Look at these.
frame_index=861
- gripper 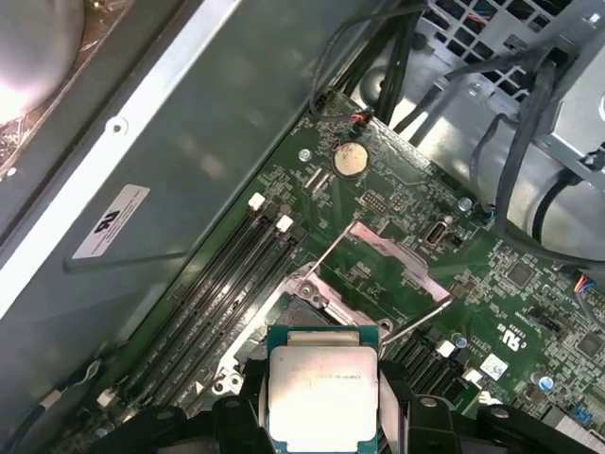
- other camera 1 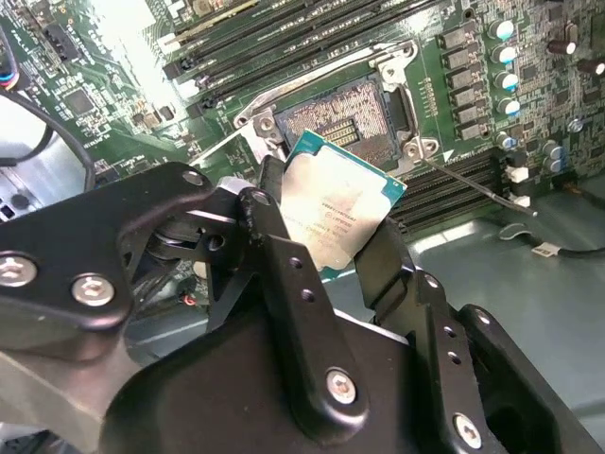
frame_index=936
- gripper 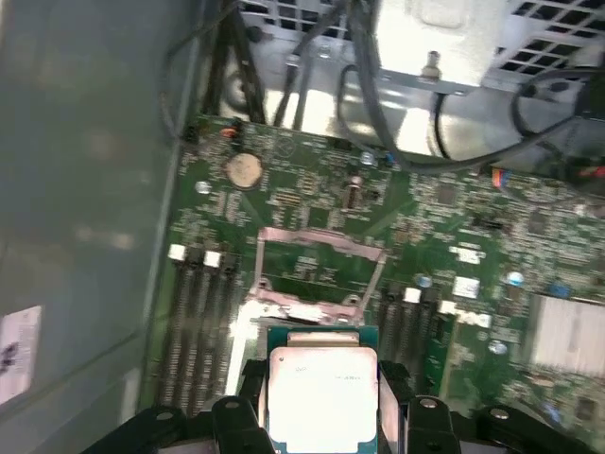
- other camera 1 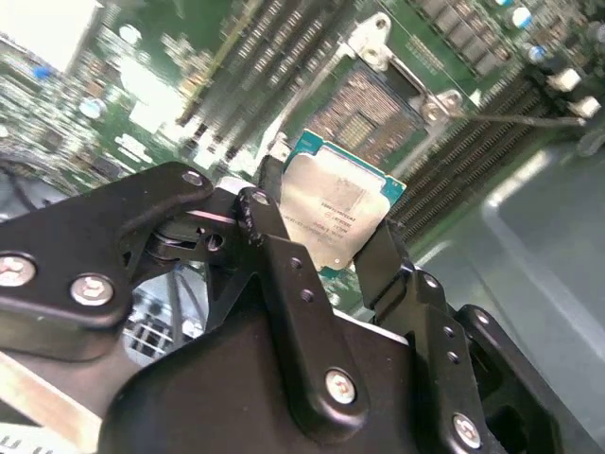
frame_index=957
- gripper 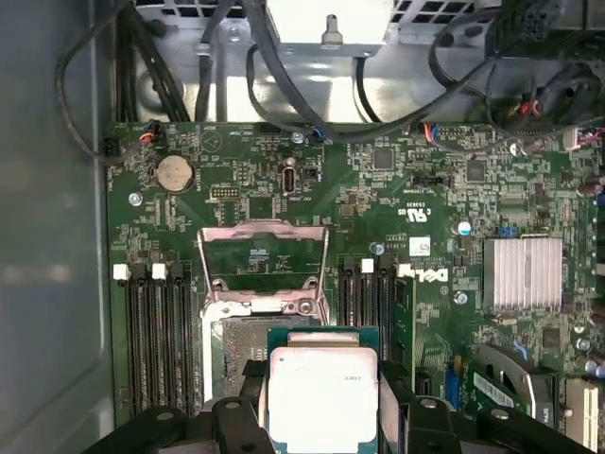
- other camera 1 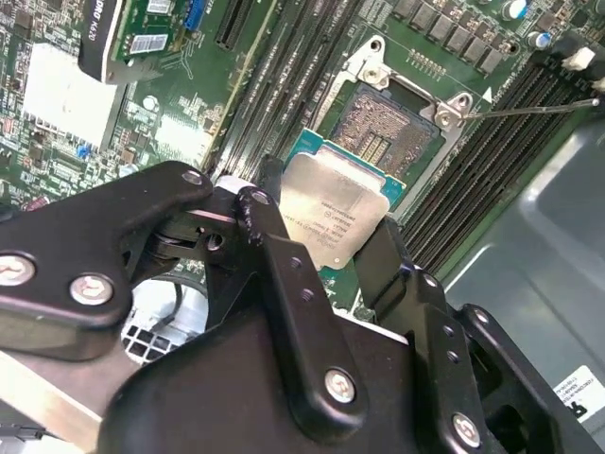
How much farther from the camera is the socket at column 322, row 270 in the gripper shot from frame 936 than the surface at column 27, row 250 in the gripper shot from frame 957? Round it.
8 cm

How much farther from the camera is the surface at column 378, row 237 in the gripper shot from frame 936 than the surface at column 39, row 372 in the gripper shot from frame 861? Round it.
7 cm

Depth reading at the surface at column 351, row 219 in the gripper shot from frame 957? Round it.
23 cm

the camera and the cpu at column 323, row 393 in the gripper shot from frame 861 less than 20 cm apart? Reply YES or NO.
YES

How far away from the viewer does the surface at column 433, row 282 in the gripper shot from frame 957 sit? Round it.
23 cm

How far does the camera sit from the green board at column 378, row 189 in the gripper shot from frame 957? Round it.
23 cm

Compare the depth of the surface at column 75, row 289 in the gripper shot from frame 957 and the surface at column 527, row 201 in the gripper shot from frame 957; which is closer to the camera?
the surface at column 75, row 289 in the gripper shot from frame 957

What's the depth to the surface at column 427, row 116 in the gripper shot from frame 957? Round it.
24 cm

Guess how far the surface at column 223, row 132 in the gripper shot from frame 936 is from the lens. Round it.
21 cm

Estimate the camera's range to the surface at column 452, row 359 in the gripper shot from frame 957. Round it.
24 cm

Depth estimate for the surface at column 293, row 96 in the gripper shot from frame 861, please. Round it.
20 cm

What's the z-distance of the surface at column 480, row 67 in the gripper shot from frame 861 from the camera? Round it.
22 cm

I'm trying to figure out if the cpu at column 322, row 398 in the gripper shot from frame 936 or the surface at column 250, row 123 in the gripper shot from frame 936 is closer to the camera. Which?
the cpu at column 322, row 398 in the gripper shot from frame 936

